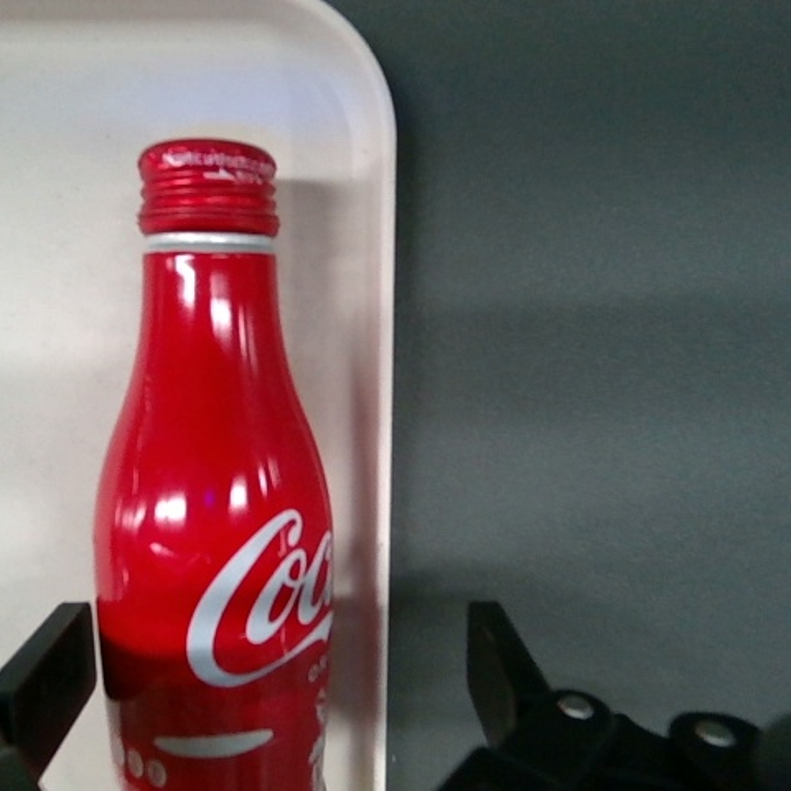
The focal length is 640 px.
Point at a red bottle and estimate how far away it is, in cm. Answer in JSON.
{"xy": [213, 523], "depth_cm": 11.9}
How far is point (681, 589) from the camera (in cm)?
17.8
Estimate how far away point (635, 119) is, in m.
0.160
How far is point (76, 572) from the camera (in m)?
0.174
